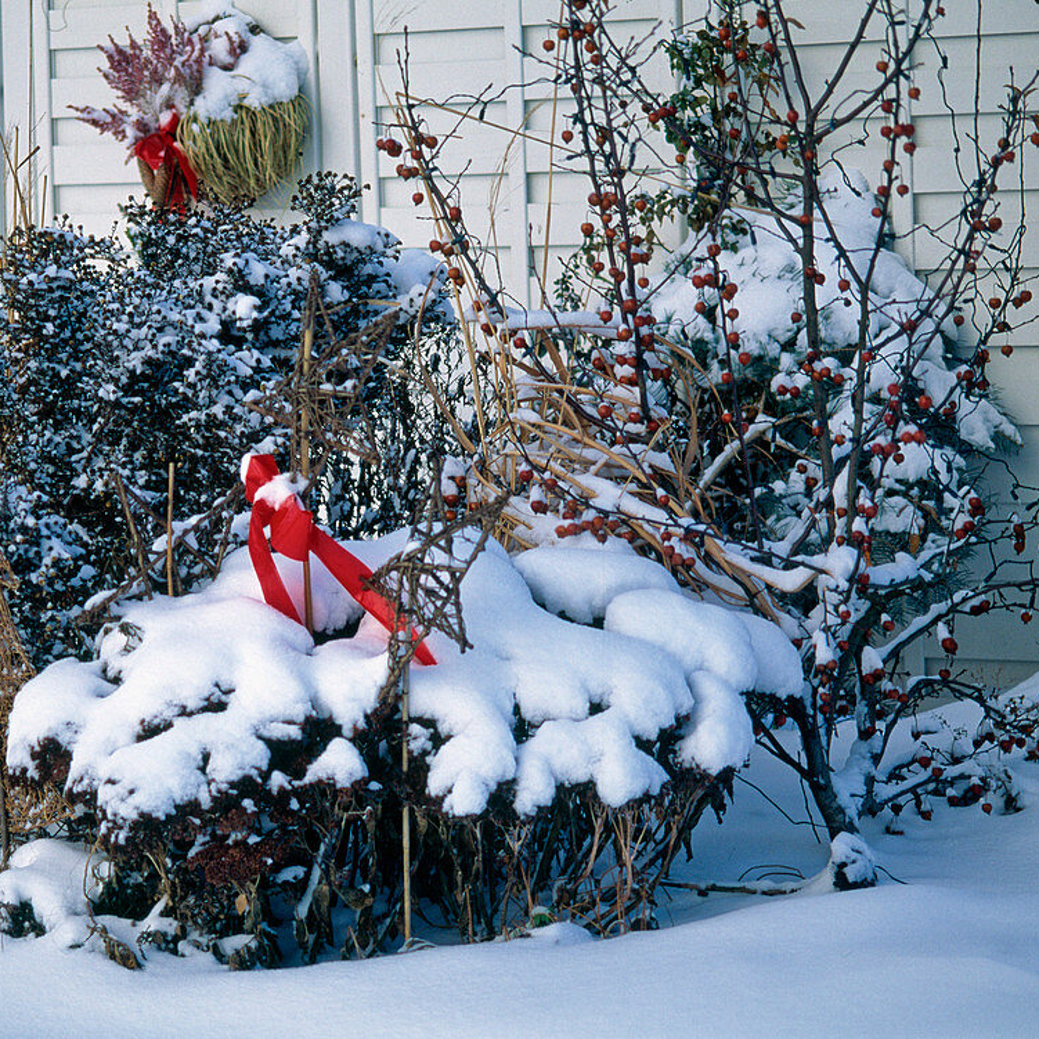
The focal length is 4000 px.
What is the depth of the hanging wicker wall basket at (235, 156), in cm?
702.0
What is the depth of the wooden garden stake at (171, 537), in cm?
511.7
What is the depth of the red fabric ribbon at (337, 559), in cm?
498.1
